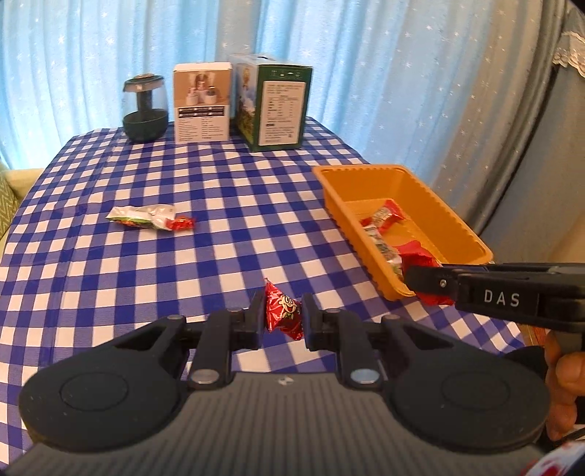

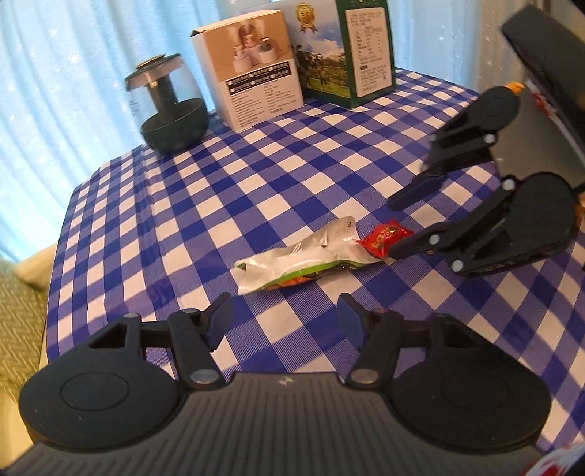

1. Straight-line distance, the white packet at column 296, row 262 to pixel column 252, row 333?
0.064 meters.
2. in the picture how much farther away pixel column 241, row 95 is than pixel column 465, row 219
0.247 meters.
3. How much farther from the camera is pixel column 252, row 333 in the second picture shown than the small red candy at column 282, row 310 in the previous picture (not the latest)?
0.063 meters.
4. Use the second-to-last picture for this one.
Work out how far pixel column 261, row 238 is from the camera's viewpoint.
0.400 meters.
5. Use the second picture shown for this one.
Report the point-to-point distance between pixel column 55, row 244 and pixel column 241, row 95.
0.794 meters.
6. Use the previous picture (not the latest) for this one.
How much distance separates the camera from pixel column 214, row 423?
0.044 meters.
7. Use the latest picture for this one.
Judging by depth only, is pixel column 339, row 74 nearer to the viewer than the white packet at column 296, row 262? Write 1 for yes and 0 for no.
0
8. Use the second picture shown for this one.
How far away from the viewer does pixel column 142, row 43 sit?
0.481 meters.
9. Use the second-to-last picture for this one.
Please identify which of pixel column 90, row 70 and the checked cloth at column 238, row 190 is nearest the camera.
The checked cloth at column 238, row 190.
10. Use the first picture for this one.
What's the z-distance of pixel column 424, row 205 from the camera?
0.456 meters.
